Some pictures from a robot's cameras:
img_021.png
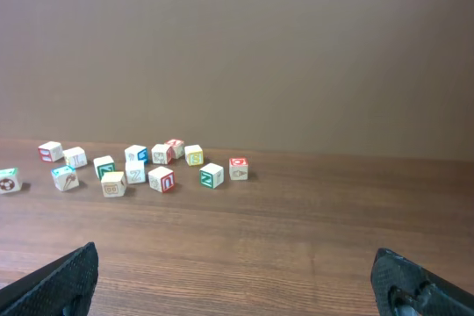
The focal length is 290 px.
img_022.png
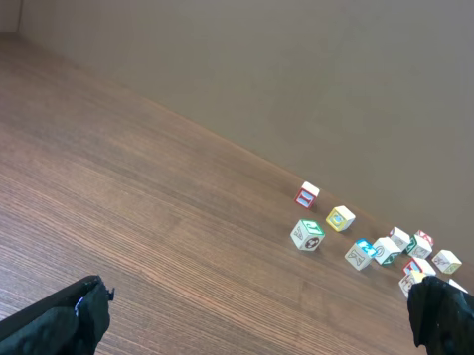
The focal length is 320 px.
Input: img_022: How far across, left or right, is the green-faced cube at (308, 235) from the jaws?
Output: 2 inches right
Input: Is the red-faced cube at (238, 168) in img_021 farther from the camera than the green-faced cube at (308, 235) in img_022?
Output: yes
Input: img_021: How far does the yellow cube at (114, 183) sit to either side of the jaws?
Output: 8 inches left
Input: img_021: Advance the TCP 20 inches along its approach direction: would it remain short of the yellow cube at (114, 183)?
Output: no
